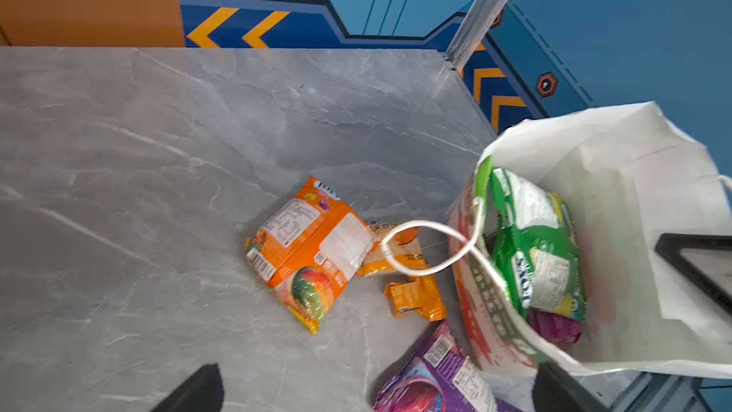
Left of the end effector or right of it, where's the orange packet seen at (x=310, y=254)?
left

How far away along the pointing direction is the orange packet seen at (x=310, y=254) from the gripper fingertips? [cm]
roughly 25.0 centimeters

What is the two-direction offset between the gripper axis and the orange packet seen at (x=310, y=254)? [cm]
left: 7.7 centimeters, then down: 13.8 centimeters

